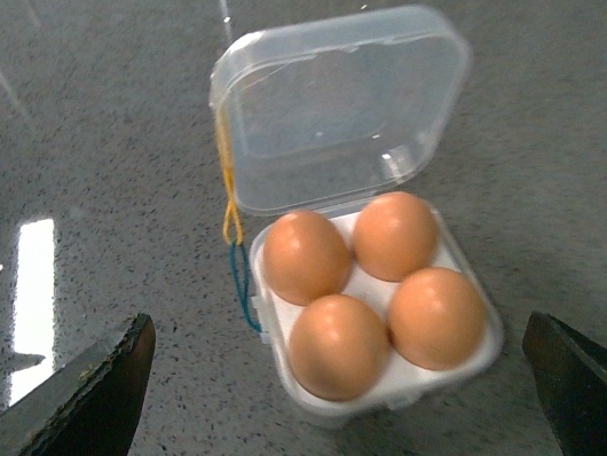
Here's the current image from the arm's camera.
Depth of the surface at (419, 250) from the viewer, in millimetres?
212 mm
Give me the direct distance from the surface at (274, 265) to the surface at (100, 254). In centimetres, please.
12.6 cm
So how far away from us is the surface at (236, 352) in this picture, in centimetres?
23.2 cm
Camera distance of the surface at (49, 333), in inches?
9.5 in
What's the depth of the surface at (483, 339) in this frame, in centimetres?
19.5 cm
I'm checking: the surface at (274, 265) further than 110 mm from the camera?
yes
